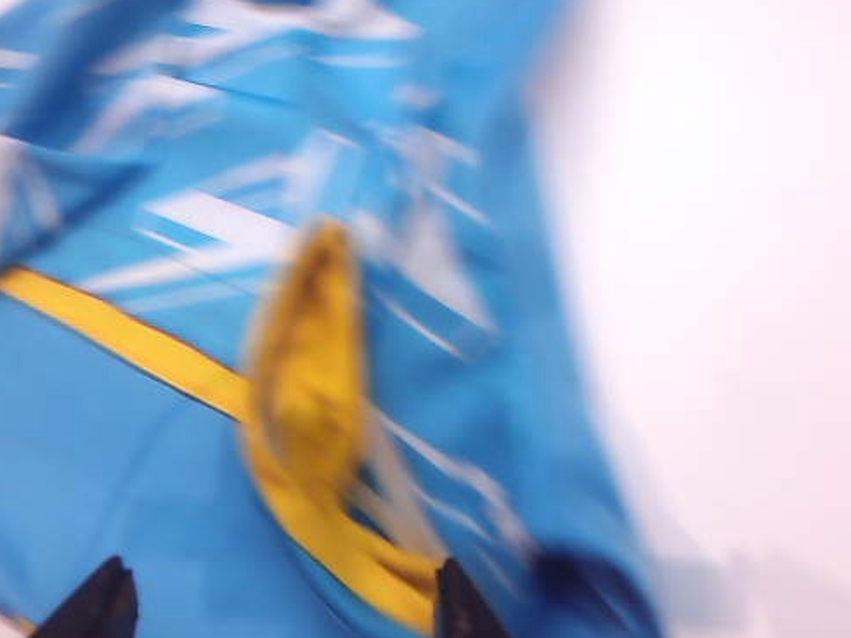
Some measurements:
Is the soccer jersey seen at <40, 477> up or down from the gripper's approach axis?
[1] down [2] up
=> [1]
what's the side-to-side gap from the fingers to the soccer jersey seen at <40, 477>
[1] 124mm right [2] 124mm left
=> [2]
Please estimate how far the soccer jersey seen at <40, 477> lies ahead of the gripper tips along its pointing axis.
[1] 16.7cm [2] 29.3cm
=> [1]
